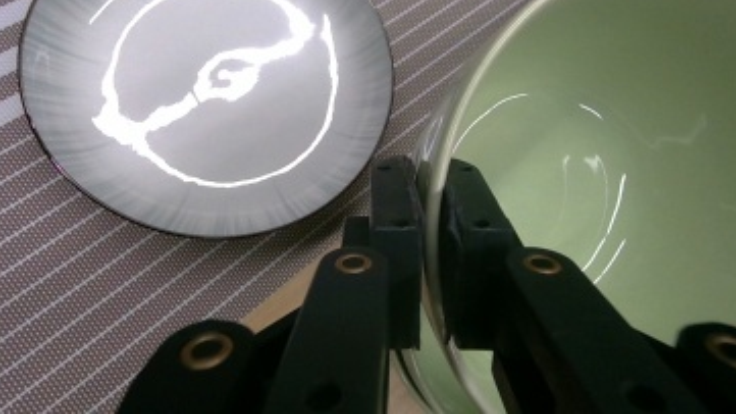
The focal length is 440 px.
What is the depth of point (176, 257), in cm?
22.8
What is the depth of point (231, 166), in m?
0.239
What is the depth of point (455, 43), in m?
0.300
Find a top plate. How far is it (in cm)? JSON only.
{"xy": [206, 62], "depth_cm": 24.9}
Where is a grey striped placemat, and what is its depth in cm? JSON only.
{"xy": [76, 286], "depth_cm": 21.4}
